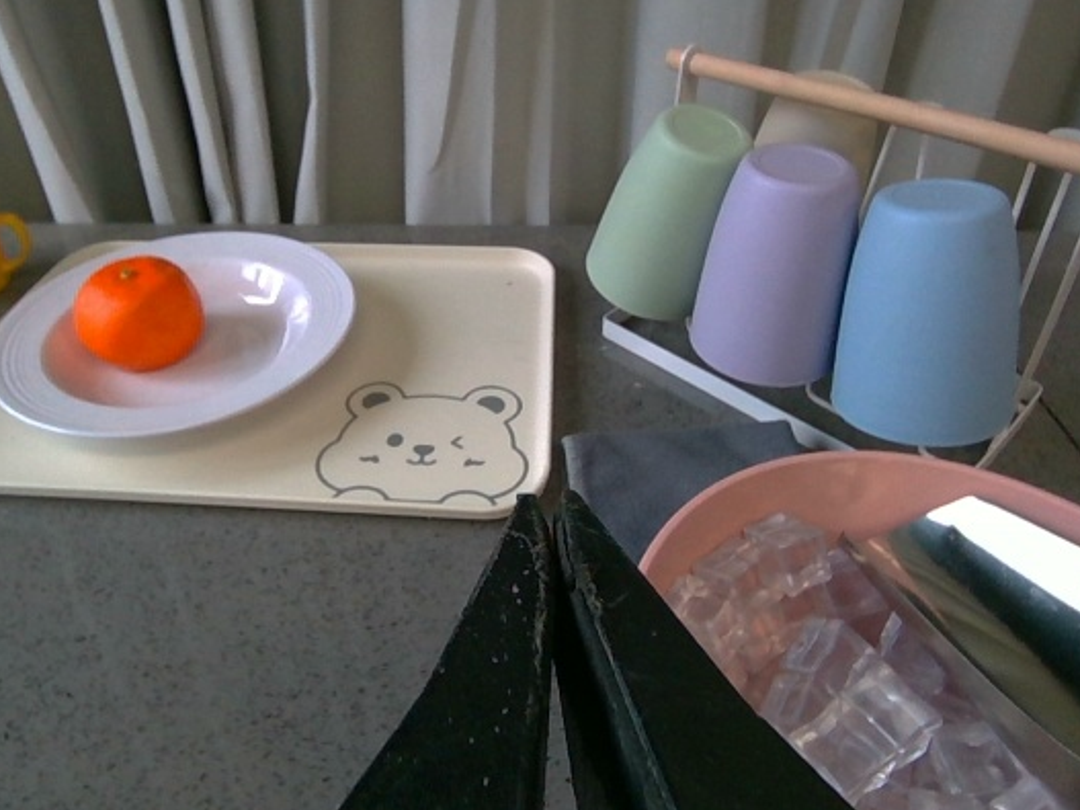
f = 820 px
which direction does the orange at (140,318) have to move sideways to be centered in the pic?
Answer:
right
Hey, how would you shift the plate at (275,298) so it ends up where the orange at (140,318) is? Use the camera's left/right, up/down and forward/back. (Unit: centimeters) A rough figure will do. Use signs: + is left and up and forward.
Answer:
(+6, -2, -7)
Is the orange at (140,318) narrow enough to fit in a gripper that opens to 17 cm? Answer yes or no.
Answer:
yes
